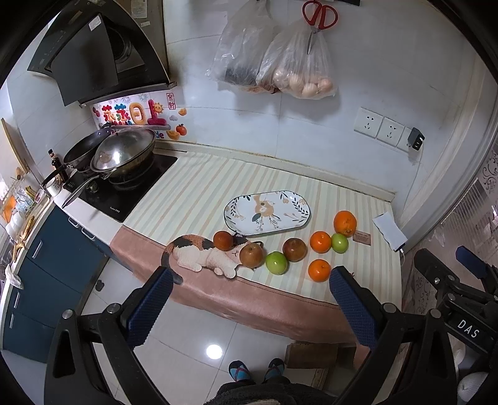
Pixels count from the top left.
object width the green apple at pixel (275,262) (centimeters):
5.6
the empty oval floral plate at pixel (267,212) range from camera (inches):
24.5
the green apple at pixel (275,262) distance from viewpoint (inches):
18.6
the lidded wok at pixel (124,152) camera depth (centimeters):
58.4
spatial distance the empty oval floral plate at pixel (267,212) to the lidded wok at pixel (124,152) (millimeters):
581
